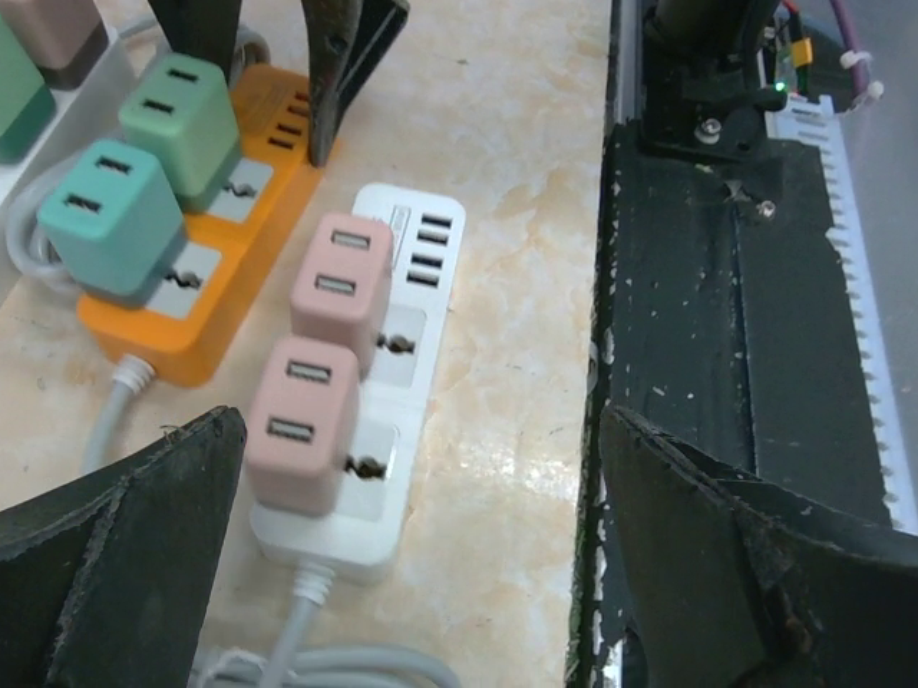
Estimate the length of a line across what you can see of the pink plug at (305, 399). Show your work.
Real size ≈ 5.3 cm
Edges: (281, 508), (319, 341)
Size in the image = √((319 - 281)² + (508 - 341)²) = 171 px
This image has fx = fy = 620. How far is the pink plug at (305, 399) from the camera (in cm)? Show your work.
Depth = focal length · real size / size in the image = 620 · 5.3 / 171 = 19.2 cm
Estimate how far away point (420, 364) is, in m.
0.23
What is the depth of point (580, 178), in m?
0.32
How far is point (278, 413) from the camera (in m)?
0.18
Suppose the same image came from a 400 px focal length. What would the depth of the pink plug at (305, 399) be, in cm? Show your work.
Depth = focal length · real size / size in the image = 400 · 5.3 / 171 = 12.4 cm
